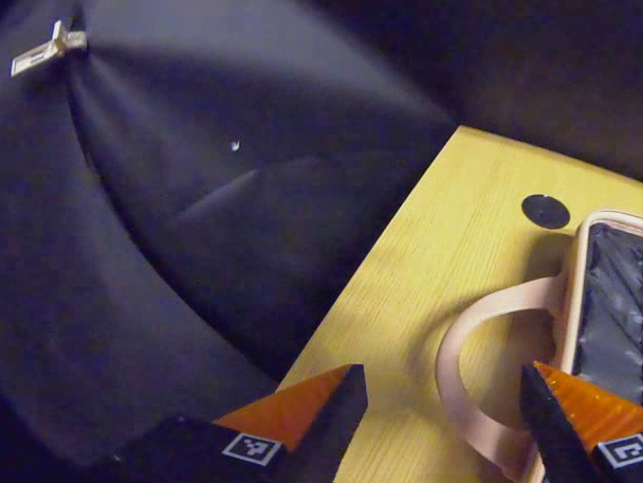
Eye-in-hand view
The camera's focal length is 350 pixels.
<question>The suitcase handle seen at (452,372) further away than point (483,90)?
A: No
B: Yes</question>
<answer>A: No</answer>
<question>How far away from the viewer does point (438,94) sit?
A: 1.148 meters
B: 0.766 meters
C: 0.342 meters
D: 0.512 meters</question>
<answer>C: 0.342 meters</answer>
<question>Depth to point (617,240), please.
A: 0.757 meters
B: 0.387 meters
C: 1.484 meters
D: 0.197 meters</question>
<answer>D: 0.197 meters</answer>
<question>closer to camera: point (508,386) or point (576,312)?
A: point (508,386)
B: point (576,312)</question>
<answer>B: point (576,312)</answer>
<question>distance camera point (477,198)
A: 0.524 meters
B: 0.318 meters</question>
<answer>B: 0.318 meters</answer>
